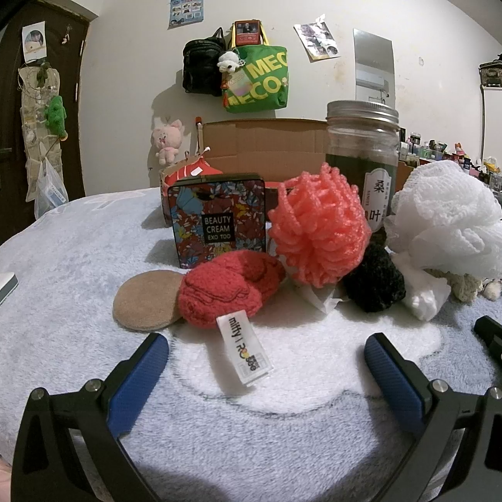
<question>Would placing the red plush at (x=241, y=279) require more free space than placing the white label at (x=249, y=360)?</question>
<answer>yes</answer>
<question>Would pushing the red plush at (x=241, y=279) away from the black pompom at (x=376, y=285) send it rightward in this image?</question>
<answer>no</answer>
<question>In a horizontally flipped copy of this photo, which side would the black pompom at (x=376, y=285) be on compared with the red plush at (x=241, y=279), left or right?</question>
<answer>left</answer>
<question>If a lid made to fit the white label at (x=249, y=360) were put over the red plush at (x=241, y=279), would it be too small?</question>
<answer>yes</answer>
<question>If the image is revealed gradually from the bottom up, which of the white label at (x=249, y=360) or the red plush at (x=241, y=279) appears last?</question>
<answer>the red plush</answer>
